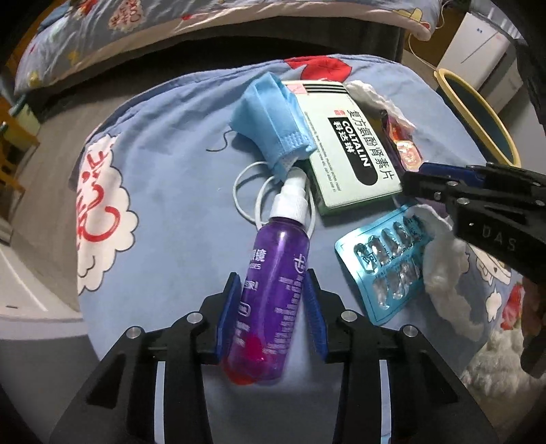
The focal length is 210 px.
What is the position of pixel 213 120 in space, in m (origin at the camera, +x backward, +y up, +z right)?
(-0.165, 0.094, -0.053)

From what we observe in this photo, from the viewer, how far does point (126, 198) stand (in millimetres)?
137

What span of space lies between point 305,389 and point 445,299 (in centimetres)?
11.4

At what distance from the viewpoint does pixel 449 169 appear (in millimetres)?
114

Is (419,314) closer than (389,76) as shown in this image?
Yes

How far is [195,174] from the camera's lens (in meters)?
0.149

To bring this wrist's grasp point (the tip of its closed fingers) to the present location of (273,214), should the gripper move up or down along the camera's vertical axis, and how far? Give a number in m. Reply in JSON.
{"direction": "up", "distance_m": 0.041}

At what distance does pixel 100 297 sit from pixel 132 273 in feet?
0.129

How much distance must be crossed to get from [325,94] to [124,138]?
18.7 cm

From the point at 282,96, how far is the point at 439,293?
0.570ft

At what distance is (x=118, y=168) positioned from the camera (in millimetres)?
139

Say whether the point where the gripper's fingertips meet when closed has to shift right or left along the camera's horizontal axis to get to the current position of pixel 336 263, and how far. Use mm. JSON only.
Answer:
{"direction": "right", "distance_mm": 43}

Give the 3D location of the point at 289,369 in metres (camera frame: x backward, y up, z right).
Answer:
(-0.111, -0.092, 0.010)

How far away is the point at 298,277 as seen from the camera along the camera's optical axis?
105mm

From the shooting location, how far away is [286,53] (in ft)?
1.847

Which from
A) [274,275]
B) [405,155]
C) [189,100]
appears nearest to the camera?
[274,275]

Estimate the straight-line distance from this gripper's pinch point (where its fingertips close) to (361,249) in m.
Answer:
0.063

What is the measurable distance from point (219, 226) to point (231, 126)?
80 millimetres

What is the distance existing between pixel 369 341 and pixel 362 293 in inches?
2.84

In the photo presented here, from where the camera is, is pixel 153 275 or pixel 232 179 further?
pixel 232 179

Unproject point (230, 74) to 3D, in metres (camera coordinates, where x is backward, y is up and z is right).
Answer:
(-0.175, 0.158, -0.045)

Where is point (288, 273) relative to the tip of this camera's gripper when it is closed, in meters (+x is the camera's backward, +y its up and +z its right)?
(0.028, 0.011, 0.008)

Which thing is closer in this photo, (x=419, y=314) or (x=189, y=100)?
(x=419, y=314)

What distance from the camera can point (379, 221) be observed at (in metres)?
0.143

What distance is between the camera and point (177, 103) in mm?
160

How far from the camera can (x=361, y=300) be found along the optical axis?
0.420 feet

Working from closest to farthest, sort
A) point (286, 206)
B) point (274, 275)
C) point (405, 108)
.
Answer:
point (274, 275) < point (286, 206) < point (405, 108)
